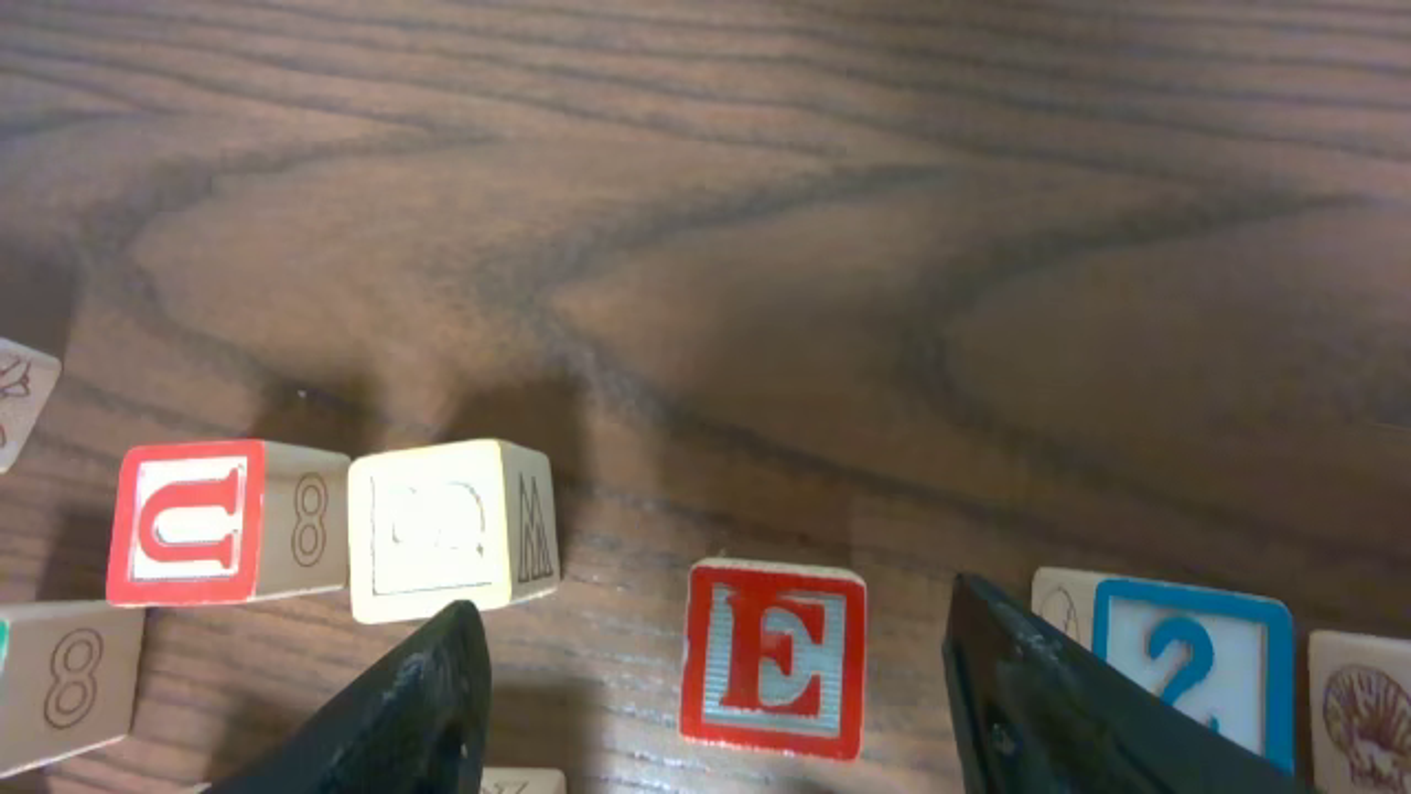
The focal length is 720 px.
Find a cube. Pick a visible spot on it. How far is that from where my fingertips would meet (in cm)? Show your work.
Where the fingertips would meet: at (696, 656), depth ≈ 9.5 cm
Cube: at (453, 539), depth ≈ 12.8 cm
Forward = object depth - fingertip depth = 12.8 - 9.5 = 3.3 cm
Right of the fingertips ≈ -4.4 cm
Down from the fingertips ≈ -0.9 cm
Straight-line distance = √(forward² + right² + down²) = √(3.3² + (-4.4)² + (-0.9)²) = 5.6 cm
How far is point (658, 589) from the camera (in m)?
0.152
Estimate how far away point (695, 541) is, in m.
0.153
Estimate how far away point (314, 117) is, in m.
0.184
